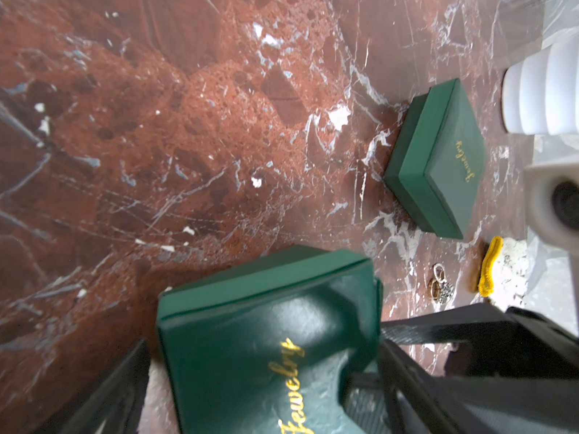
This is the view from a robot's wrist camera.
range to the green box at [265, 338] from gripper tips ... 1.2 cm
